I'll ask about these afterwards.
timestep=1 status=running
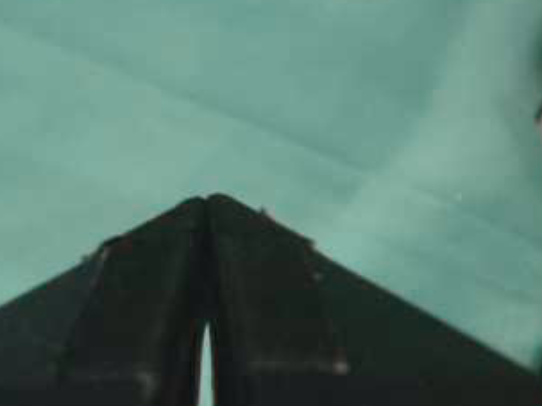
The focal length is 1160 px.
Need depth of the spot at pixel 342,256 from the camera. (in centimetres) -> about 45 cm
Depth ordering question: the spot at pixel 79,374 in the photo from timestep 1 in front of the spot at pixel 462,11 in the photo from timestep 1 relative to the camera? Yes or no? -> yes
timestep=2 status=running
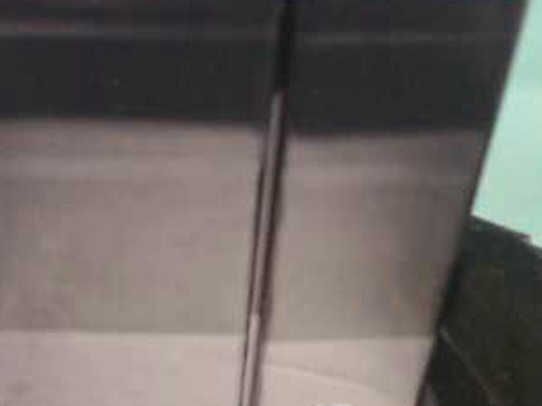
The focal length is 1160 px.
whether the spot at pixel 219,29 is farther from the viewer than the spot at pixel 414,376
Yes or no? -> no
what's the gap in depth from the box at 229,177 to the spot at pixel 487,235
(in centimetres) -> about 2 cm
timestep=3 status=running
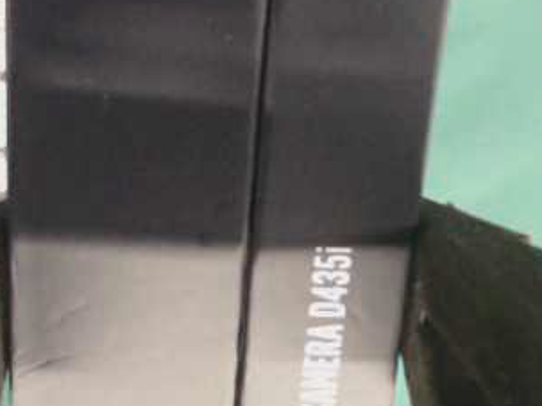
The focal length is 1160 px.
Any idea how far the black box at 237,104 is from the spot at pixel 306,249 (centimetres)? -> about 2 cm
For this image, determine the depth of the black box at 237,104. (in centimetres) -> about 13 cm
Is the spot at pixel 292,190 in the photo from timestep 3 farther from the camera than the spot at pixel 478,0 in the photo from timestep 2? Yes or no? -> yes
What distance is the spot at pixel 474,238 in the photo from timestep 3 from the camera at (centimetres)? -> about 13 cm
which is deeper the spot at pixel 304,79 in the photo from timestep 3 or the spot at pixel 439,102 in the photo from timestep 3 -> the spot at pixel 439,102 in the photo from timestep 3
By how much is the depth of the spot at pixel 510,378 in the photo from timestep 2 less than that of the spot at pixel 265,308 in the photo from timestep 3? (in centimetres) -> 3 cm
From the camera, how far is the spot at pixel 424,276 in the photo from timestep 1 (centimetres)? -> about 45 cm
